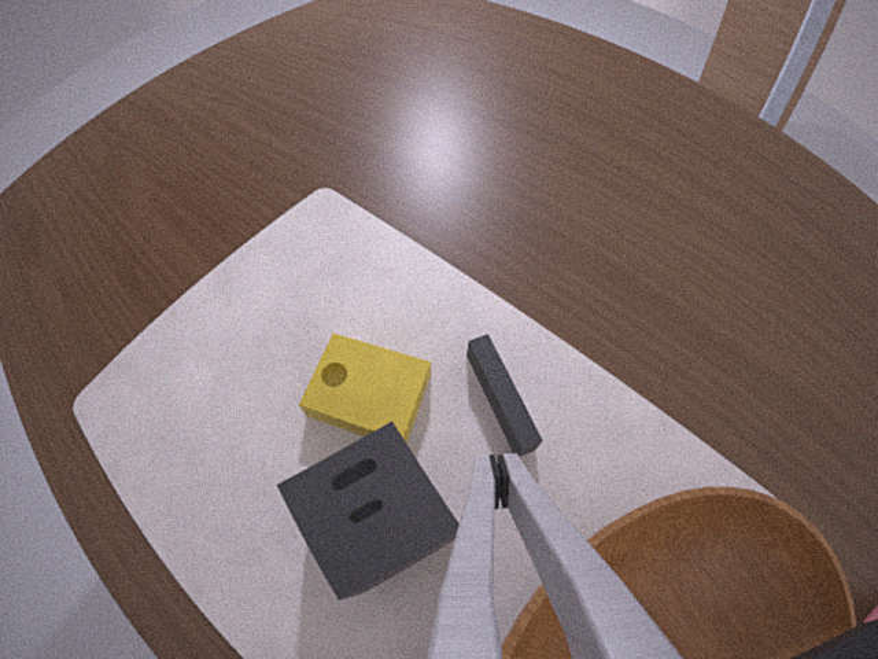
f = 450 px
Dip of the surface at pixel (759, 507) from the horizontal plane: 80°
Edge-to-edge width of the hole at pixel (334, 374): 18 mm
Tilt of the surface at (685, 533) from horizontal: 46°
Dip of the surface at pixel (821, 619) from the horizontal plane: 64°
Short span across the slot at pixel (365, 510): 7 mm
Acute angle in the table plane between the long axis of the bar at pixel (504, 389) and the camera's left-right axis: 68°
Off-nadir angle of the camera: 31°
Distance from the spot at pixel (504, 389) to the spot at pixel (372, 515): 128 mm
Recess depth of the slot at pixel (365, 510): 6 mm
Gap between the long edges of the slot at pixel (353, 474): 8 mm
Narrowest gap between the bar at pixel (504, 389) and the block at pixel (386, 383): 30 mm
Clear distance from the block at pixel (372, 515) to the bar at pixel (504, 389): 64 mm
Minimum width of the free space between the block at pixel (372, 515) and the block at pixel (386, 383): 5 mm
